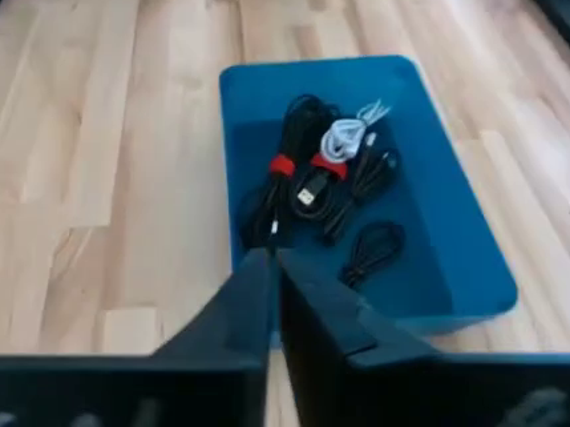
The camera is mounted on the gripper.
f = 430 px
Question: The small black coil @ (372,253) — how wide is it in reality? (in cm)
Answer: To fit around the small black coil @ (372,253), the fingers should spread 3.4 cm.

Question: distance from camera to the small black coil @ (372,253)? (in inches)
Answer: Seen from the camera, the small black coil @ (372,253) lies at a depth of 14.6 in.

